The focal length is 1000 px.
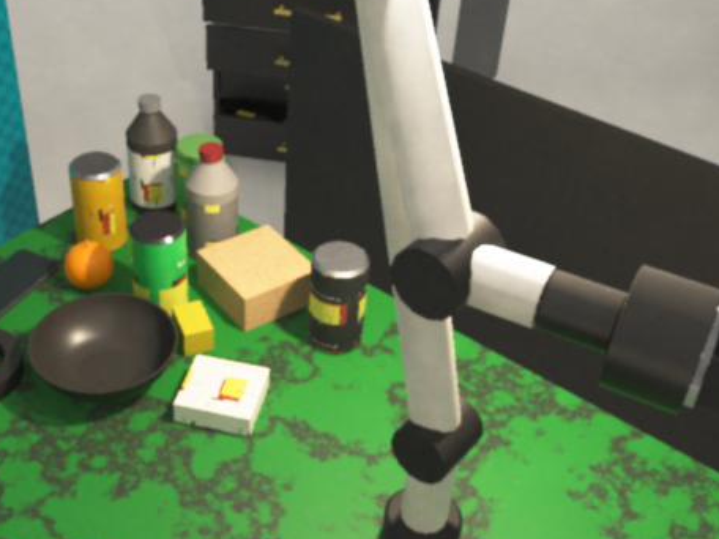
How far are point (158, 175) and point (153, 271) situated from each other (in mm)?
223

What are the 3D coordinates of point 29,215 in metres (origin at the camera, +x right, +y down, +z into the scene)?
(-0.595, -0.098, 1.757)

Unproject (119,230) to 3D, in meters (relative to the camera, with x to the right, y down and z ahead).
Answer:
(-0.315, -0.050, 1.284)

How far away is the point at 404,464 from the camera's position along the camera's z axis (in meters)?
0.890

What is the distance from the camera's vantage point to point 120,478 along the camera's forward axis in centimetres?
100.7

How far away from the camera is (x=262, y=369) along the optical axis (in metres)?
1.107

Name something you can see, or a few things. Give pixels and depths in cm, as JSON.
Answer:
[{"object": "can", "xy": [98, 199], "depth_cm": 123.6}, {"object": "block", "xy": [193, 328], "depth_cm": 114.1}, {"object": "bottle", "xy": [152, 158], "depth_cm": 130.8}]

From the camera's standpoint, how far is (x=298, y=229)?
1843 mm

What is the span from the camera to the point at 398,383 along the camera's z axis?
1146 mm

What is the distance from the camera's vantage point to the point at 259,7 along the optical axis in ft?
7.624

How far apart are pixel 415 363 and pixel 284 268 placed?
0.413 m

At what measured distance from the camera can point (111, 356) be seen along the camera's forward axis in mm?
1138

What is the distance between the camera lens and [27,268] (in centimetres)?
124.5
